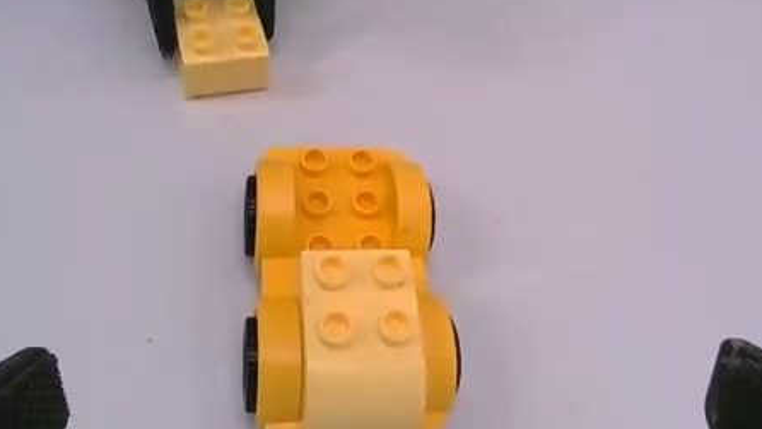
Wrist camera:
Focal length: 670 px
**Question:** In the camera image, the studded yellow block at column 219, row 33 is absent from which side of the pale yellow block at column 364, row 359: left or right?
**Answer:** right

**Question:** If the studded yellow block at column 219, row 33 were reflected across the gripper in the camera view, which side of the gripper would it end up on, left or right?
**Answer:** right

**Question:** If the image is covered over from the top downward, is the studded yellow block at column 219, row 33 hidden before the pale yellow block at column 364, row 359?
**Answer:** yes

**Question:** If you crop this photo a little at a time from the top edge, which of the studded yellow block at column 219, row 33 or the pale yellow block at column 364, row 359 gets cut off first?
**Answer:** the studded yellow block

